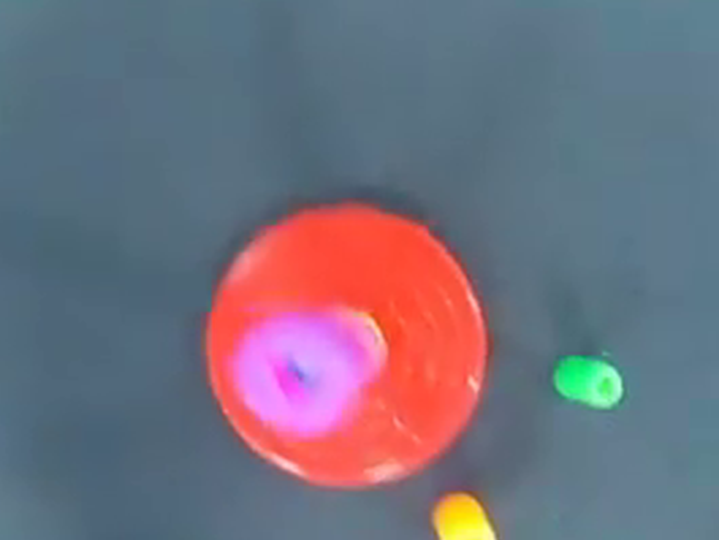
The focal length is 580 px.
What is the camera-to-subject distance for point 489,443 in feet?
1.153

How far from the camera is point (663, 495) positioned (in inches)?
13.45

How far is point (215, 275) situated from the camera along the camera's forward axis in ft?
1.213

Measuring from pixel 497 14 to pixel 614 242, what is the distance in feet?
0.598

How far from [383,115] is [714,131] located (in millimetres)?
246

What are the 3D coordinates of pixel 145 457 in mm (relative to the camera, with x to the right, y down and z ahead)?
(-150, 123, 361)

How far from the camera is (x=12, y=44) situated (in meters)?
0.397

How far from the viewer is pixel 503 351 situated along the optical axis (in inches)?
14.04

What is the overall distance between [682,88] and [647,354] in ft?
0.669

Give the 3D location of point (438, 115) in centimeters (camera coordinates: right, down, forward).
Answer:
(5.1, -10.5, 37.3)

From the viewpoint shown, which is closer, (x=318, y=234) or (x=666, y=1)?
(x=318, y=234)

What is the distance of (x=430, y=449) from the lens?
0.331 metres

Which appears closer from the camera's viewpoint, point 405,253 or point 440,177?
point 405,253

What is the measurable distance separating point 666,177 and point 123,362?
39.7cm

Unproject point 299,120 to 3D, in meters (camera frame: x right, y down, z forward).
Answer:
(-0.040, -0.101, 0.377)

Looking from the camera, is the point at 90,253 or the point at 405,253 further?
the point at 90,253

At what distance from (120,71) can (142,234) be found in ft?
0.428

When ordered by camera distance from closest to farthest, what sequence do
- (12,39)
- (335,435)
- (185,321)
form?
1. (335,435)
2. (185,321)
3. (12,39)

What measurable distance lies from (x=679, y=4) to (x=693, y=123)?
109mm

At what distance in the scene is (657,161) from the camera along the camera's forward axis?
0.364 m

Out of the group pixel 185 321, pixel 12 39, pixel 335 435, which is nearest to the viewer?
pixel 335 435

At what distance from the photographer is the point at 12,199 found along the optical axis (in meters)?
0.383

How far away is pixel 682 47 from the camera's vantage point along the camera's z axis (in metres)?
0.372
